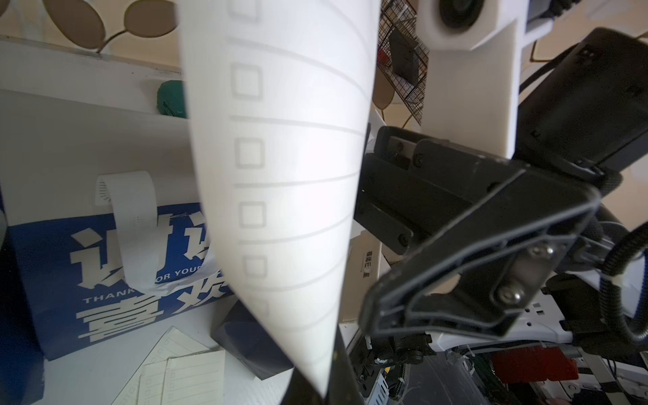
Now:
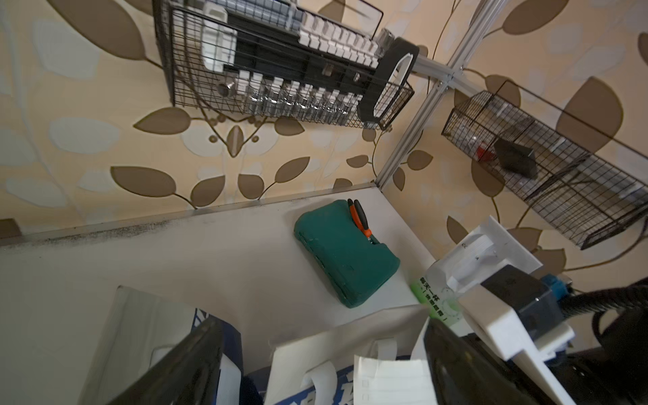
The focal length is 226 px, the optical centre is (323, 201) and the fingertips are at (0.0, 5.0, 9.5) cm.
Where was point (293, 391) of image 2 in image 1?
[81, 205]
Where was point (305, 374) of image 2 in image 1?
[99, 178]
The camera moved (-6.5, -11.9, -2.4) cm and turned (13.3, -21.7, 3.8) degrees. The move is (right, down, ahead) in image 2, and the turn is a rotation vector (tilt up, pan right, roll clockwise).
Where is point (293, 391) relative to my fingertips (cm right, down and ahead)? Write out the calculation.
Same point in image 1: (81, 205)
Lens distortion: small, but non-square pixels can throw off triangulation
Depth: about 22.0 cm
Right of the camera: about -2.9 cm
Down from the camera: about 17.3 cm
Offset = (right, down, depth) - fingertips = (-2.9, 17.3, 22.0) - (0.0, 5.0, 9.5) = (-2.9, 12.3, 12.5) cm
Between the fingers? no
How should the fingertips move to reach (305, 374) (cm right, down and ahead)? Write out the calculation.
Same point in image 1: (99, 178)
Lens distortion: small, but non-square pixels can throw off triangulation
Depth: about 21.6 cm
Right of the camera: about -1.7 cm
Down from the camera: about 15.5 cm
Offset = (right, down, depth) - fingertips = (-1.7, 15.5, 21.6) - (0.0, 5.0, 9.5) = (-1.7, 10.5, 12.1) cm
Between the fingers? no
